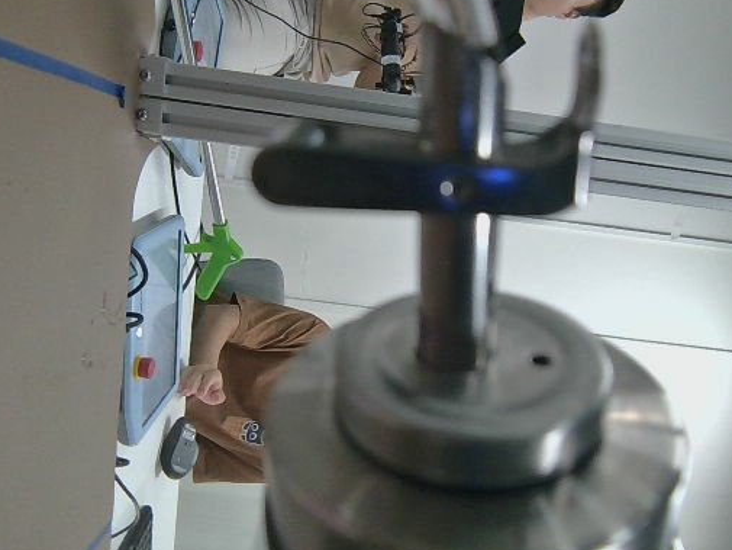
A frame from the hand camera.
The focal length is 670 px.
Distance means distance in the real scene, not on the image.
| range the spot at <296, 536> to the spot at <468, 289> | 6.7 centimeters |
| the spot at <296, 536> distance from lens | 14.7 centimeters |
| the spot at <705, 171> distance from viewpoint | 58.1 centimeters |
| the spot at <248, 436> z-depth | 167.8 centimeters |
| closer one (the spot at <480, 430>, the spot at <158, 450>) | the spot at <480, 430> |
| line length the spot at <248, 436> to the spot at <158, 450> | 48.6 centimeters |
